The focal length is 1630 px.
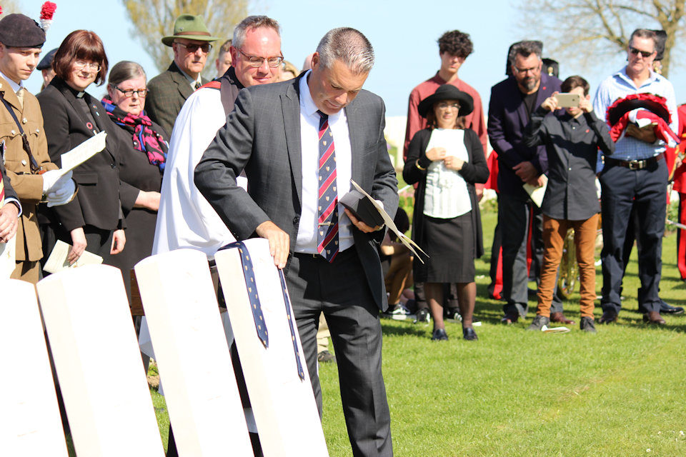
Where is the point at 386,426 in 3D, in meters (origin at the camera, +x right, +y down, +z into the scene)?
(0.19, 0.88, 7.21)

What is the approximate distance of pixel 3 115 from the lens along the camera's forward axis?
28.7ft

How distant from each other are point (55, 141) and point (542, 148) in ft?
23.8

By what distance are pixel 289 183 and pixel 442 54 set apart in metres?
11.0

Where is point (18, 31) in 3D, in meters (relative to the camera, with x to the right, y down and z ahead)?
(-1.81, -1.10, 9.09)

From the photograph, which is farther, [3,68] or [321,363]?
[321,363]

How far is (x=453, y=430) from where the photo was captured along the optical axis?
9594 mm

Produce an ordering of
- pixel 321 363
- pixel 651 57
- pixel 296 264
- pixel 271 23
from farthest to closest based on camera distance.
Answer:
pixel 651 57 > pixel 321 363 > pixel 271 23 > pixel 296 264

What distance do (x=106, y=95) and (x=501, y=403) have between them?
475 centimetres

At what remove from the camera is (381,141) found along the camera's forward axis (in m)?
7.34

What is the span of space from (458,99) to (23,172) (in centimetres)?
664

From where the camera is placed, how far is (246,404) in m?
6.90

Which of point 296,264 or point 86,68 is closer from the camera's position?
point 296,264

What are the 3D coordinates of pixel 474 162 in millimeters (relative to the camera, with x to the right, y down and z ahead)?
(1214, -612, 15086)

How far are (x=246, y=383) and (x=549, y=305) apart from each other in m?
10.9

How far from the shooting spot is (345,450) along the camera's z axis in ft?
29.3

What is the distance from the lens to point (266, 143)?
22.2 feet

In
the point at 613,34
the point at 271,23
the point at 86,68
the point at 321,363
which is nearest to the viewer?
the point at 271,23

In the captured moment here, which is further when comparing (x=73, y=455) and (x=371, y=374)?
(x=73, y=455)

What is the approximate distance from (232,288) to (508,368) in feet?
25.8

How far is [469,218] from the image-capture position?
14.8 metres

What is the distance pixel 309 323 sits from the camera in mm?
7109

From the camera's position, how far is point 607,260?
16.6m
